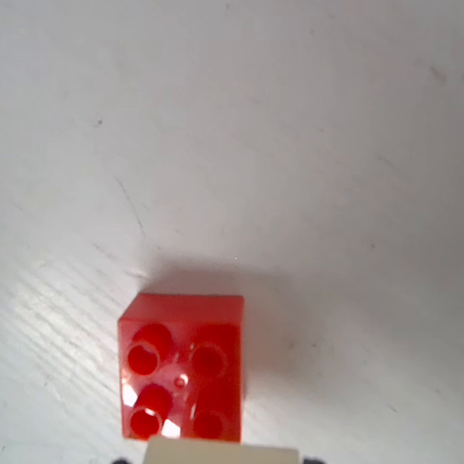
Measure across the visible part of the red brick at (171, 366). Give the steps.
Actual size ≈ 3.1 cm
Edge pixels: (119, 366), (242, 368)
Size in pixels = √((242 - 119)² + (368 - 366)²) = 123 px
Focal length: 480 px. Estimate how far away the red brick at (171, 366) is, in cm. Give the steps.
Depth = focal length × actual size / size in pixels = 480 × 3.1 / 123 = 12.1 cm
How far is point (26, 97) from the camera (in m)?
0.129
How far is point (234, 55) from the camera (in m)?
0.124
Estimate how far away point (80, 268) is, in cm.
13.7
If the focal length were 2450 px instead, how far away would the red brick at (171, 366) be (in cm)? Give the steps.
Depth = focal length × actual size / size in pixels = 2450 × 3.1 / 123 = 61.7 cm
